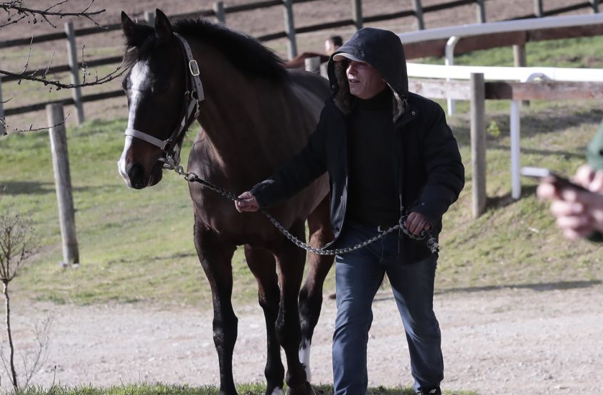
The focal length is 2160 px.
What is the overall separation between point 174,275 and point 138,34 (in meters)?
12.0

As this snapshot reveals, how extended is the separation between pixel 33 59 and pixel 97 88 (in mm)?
5758

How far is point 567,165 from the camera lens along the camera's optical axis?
22.5 metres

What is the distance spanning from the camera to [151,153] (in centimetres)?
1054

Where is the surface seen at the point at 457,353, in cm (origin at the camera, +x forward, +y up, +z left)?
(1625, -117, -117)

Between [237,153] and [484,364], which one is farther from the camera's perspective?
[484,364]

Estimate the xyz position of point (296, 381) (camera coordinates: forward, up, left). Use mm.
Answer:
(12081, -1024, 30)

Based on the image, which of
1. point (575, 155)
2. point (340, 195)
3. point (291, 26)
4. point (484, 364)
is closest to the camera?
point (340, 195)

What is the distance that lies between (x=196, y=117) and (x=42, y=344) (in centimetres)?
573

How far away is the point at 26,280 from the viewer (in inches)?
932

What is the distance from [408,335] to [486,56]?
32346mm

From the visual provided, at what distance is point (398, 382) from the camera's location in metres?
15.4

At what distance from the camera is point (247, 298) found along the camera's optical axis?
68.1 ft

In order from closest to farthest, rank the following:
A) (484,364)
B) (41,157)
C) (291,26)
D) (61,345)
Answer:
(484,364) → (61,345) → (41,157) → (291,26)

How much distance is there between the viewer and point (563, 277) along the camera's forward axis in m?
19.8

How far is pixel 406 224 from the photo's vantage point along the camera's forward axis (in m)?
9.78

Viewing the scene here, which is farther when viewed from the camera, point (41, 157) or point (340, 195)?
point (41, 157)

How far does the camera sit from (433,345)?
35.3 feet

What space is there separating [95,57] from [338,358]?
39.2m

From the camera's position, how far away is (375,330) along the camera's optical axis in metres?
18.1

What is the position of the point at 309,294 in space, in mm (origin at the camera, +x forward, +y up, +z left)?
(13347, -602, -47)

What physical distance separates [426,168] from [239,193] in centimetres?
178

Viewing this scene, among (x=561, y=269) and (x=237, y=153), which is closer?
(x=237, y=153)
